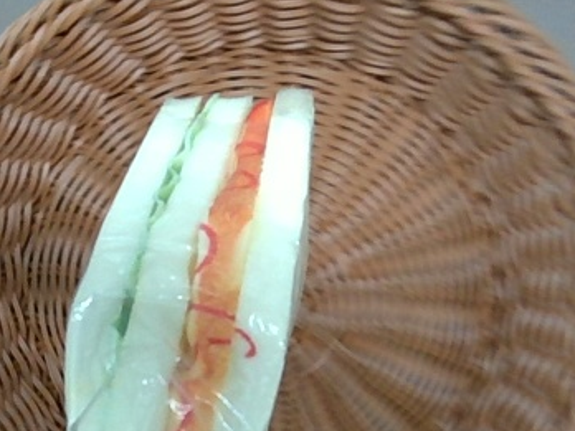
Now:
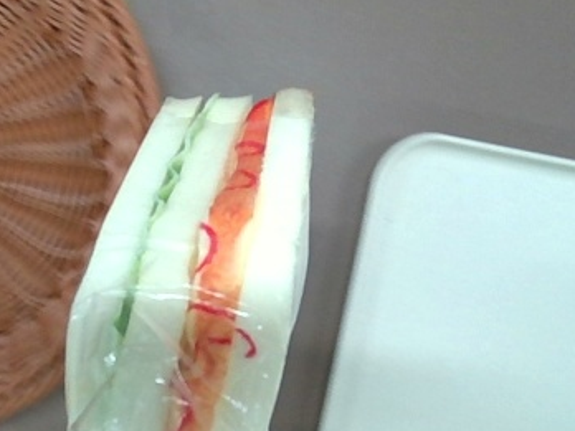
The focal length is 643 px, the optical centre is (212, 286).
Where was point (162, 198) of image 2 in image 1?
moved
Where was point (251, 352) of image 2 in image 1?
moved
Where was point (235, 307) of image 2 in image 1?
moved
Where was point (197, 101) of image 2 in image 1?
moved
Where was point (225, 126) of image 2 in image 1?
moved
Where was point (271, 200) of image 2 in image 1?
moved
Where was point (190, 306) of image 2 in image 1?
moved
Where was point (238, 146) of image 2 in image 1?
moved
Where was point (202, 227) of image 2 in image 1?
moved
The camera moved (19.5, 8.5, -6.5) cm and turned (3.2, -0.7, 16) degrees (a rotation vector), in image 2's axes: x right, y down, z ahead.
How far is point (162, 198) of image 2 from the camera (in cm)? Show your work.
In image 1: it moved, so can't triangulate
Depth ~ 16.6 cm
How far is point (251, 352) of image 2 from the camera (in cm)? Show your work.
In image 1: it moved, so can't triangulate
Depth ~ 14.0 cm
